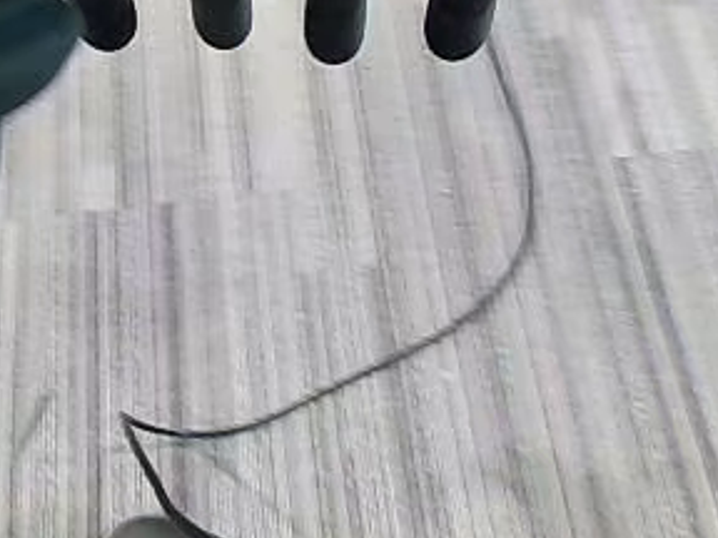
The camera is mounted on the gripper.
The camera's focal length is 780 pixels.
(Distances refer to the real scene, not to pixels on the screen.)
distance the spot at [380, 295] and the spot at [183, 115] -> 254 mm
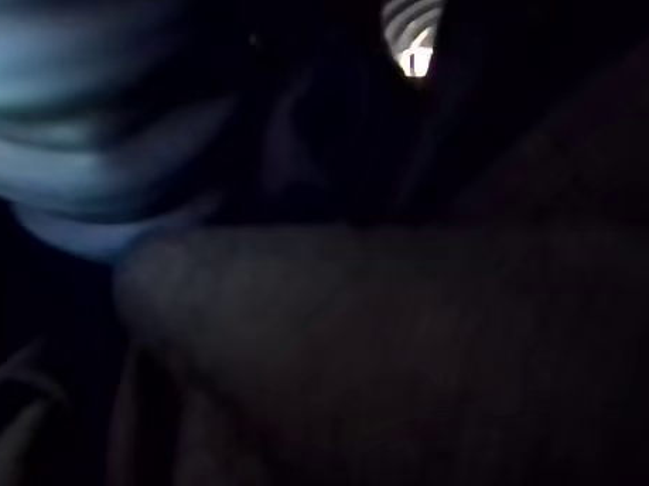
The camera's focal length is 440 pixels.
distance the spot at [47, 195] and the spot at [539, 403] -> 83 mm
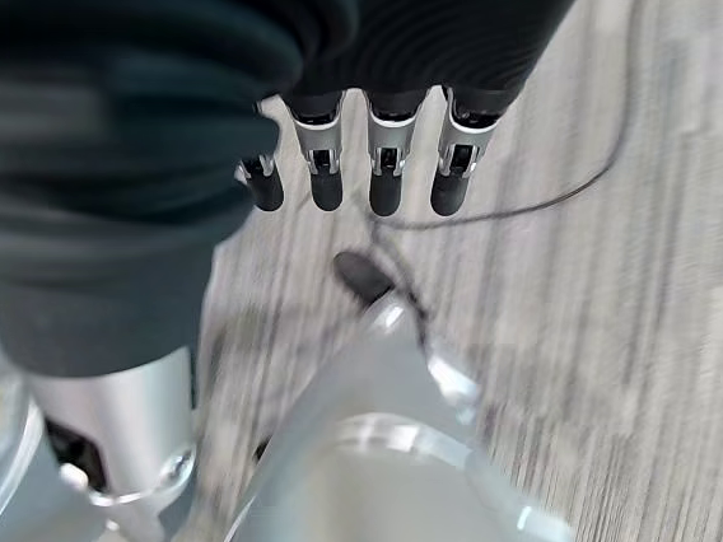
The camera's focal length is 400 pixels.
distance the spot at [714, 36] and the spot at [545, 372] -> 524 mm
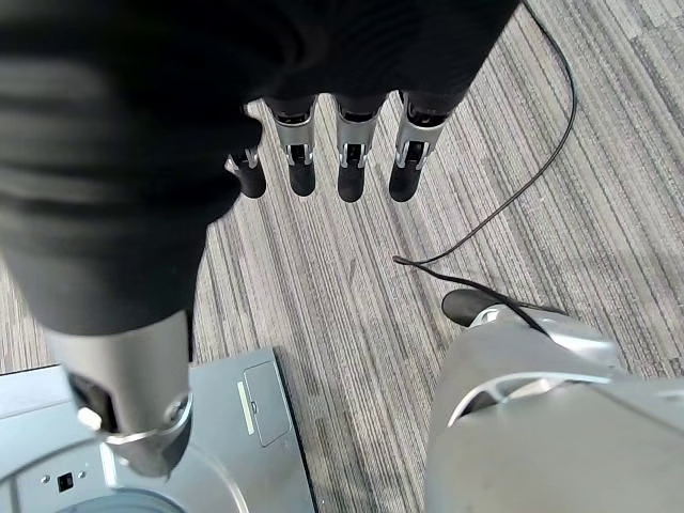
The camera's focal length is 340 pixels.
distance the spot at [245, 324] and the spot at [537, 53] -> 739 mm
